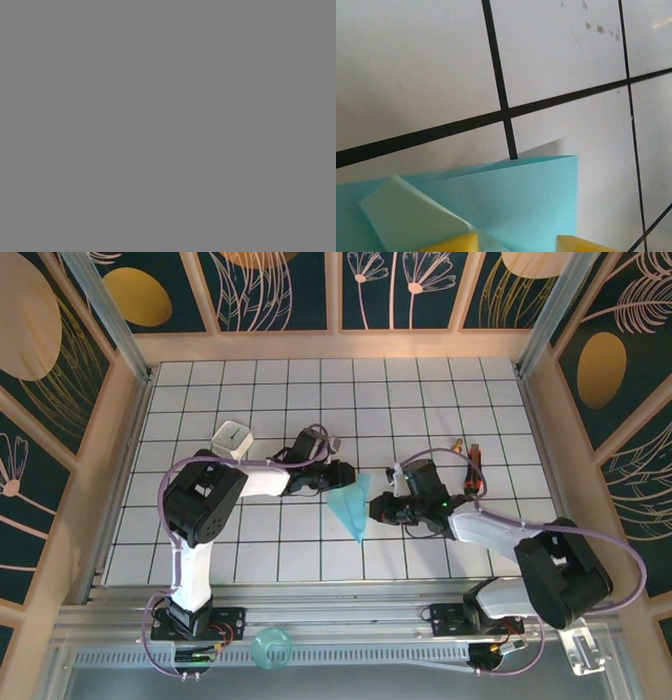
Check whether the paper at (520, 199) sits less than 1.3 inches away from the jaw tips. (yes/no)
yes

